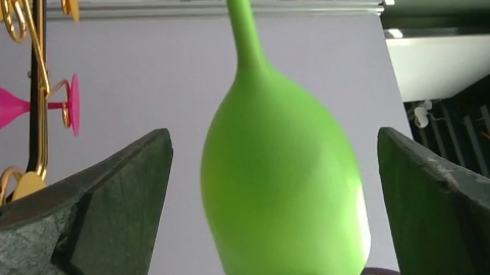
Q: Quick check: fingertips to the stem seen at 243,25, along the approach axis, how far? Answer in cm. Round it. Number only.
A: 3
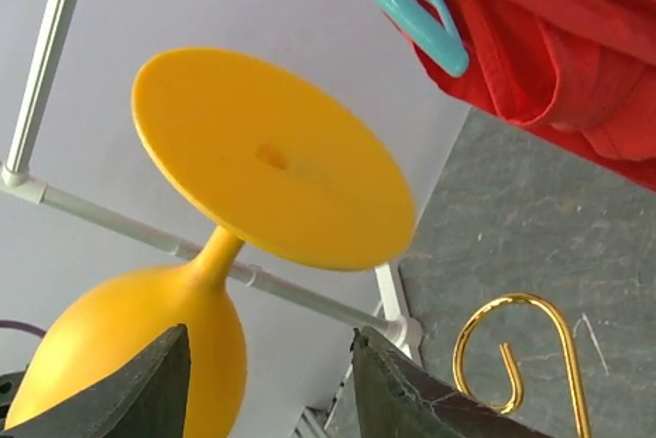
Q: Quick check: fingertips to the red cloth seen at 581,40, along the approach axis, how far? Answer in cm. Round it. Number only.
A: 22
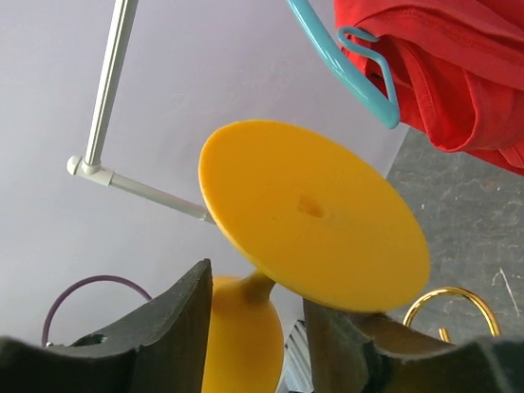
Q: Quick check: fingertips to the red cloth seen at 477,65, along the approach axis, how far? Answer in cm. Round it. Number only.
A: 16
